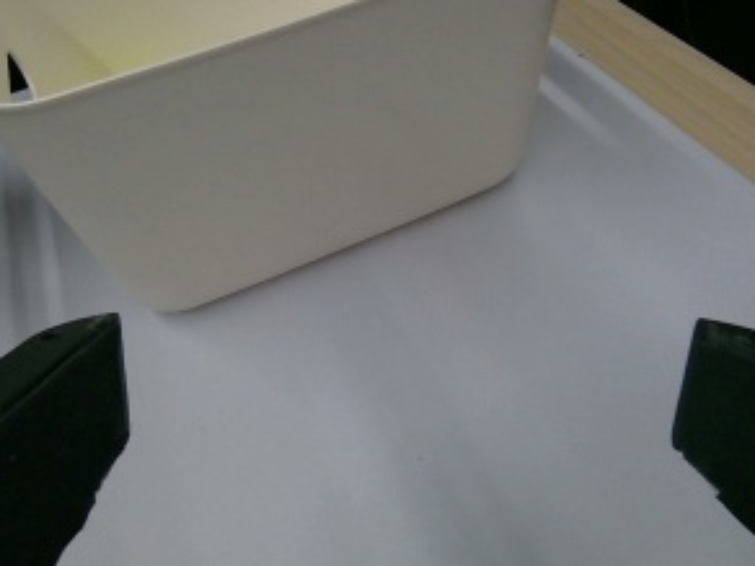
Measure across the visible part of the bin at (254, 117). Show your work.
Physical size ≈ 24.3 cm
Edge pixels: (6, 144), (523, 144)
Size in pixels = 523 - 6 = 517 px
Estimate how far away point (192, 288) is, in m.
0.287
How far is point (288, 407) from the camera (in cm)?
27.3
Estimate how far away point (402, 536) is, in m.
0.233
